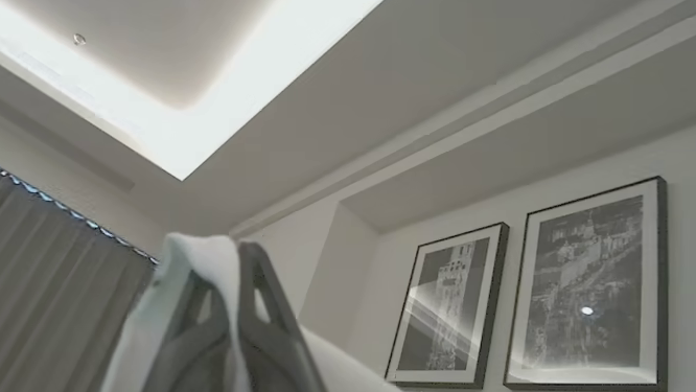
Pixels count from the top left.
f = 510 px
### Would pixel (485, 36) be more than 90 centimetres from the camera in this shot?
yes

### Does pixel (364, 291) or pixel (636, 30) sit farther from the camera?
pixel (364, 291)

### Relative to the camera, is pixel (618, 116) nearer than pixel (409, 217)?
yes

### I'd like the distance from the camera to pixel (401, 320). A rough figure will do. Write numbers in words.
two hundred six centimetres

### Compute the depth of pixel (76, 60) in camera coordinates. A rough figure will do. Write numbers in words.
two hundred sixty-four centimetres

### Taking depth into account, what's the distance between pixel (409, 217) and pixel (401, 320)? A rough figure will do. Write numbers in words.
fifty-five centimetres

